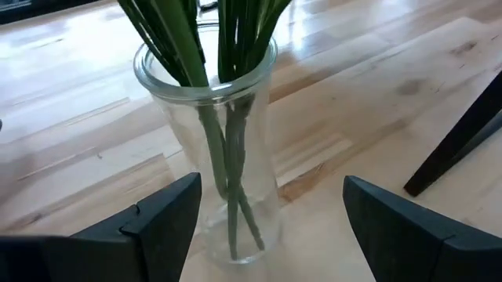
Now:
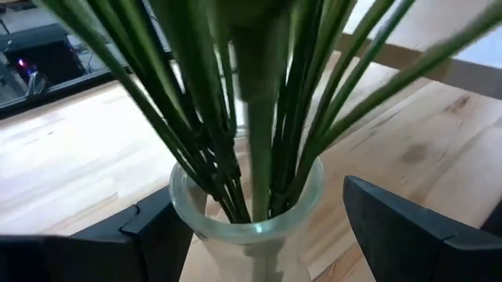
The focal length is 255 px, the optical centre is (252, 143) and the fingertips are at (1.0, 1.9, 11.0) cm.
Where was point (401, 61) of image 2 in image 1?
out of view
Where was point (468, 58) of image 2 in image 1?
out of view
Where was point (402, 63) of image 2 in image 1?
out of view
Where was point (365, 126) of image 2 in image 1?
[367, 61]
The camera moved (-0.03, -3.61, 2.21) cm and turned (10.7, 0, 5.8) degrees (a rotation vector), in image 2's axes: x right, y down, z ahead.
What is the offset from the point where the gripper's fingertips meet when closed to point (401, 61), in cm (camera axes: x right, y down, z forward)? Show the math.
Match in image 1: out of view, so can't triangulate
Depth ≈ 12.6 cm
Right of the camera = (x − centre x) × depth ÷ focal length = (401 − 252) × 12.6 ÷ 255 = 7.4 cm
Down from the camera = (y − centre y) × depth ÷ focal length = (61 − 143) × 12.6 ÷ 255 = -4.1 cm
From the fingertips = (right, down, depth) − fingertips = (7.4, -4.1, 12.6) − (1.0, 1.9, 11.0) = (6.4, -6.0, 1.6) cm
Is that point where the fingertips would close? no
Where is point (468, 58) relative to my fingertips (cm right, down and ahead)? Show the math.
Match in image 1: out of view, so can't triangulate
Depth ≈ 10.4 cm
Right of the camera = (x − centre x) × depth ÷ focal length = (468 − 252) × 10.4 ÷ 255 = 8.8 cm
Down from the camera = (y − centre y) × depth ÷ focal length = (58 − 143) × 10.4 ÷ 255 = -3.5 cm
From the fingertips = (right, down, depth) − fingertips = (8.8, -3.5, 10.4) − (1.0, 1.9, 11.0) = (7.8, -5.4, -0.6) cm
Is that point where the fingertips would close? no
